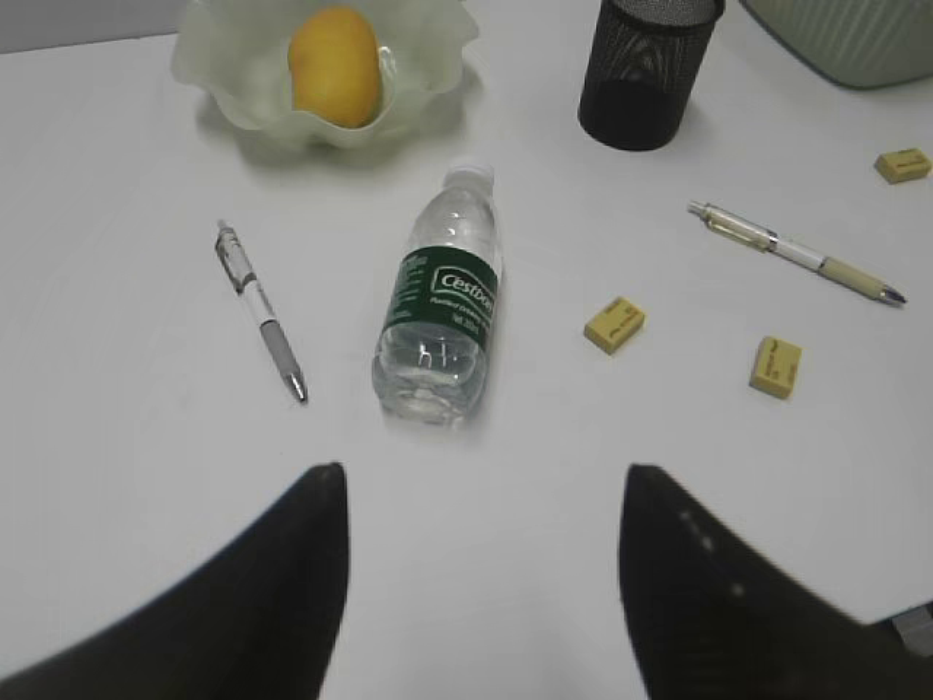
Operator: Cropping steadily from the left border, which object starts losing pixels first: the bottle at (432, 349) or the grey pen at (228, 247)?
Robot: The grey pen.
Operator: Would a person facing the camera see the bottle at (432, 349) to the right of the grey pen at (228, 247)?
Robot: No.
